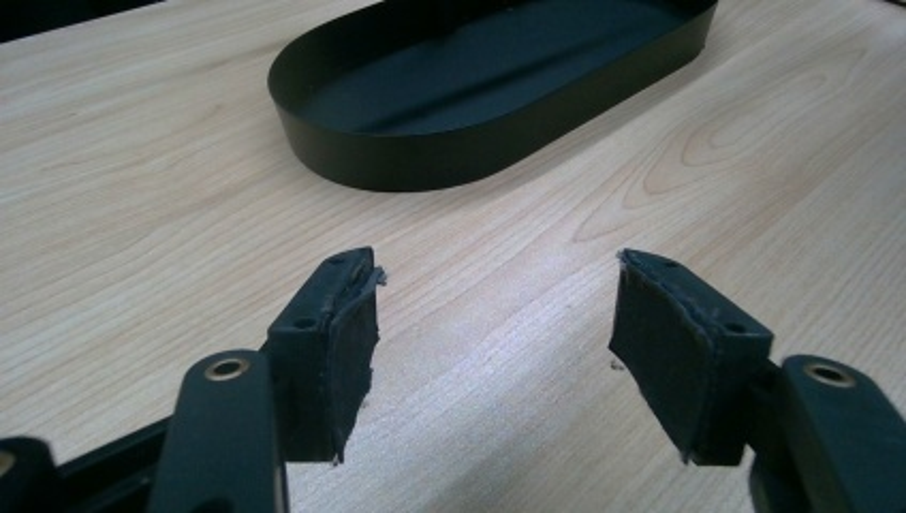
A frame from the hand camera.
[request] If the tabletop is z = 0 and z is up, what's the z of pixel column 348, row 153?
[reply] It's 1.9 cm up.
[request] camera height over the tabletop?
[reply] The camera is at 13.7 cm.
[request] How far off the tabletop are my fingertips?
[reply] I'd estimate 4.9 cm.
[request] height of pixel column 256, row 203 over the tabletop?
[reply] It's 0.0 cm up.
